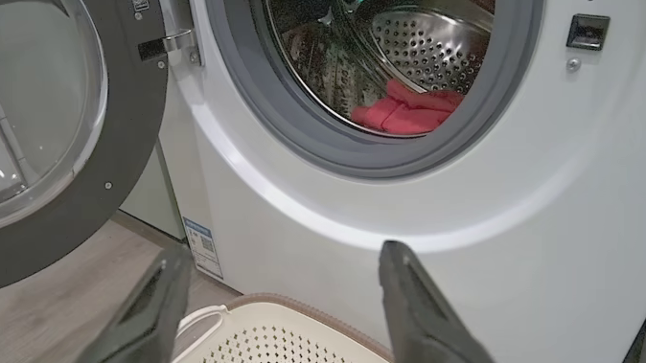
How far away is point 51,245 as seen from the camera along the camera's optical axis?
48.8cm

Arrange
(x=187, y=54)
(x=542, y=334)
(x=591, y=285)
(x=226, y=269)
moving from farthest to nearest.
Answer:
1. (x=226, y=269)
2. (x=187, y=54)
3. (x=542, y=334)
4. (x=591, y=285)

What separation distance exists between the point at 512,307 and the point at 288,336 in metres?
0.282

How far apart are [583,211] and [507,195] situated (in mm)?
62

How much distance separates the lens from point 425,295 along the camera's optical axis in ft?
0.295

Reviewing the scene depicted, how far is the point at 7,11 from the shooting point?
374 mm

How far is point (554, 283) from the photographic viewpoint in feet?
1.367

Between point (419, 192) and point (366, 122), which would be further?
point (366, 122)

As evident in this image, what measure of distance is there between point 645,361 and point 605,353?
7.0 cm

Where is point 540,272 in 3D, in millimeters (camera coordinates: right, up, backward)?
(186, -79, -419)

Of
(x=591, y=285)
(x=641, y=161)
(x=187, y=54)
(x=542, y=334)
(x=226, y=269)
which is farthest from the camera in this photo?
(x=226, y=269)

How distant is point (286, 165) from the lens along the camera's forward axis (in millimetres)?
567

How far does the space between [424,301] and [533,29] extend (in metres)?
0.316

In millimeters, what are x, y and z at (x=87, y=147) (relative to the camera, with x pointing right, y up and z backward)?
(-242, 34, -463)

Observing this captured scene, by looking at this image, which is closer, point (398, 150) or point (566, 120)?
point (566, 120)

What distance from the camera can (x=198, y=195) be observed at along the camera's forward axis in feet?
2.262

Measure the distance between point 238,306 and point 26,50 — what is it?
371 mm

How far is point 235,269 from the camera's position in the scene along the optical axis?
73.7 cm

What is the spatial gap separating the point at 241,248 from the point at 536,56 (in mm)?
480

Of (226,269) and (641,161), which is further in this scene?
(226,269)

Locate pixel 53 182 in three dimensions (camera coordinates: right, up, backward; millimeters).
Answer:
(-270, -2, -445)

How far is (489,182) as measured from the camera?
0.424m

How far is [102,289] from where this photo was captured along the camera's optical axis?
32.74 inches
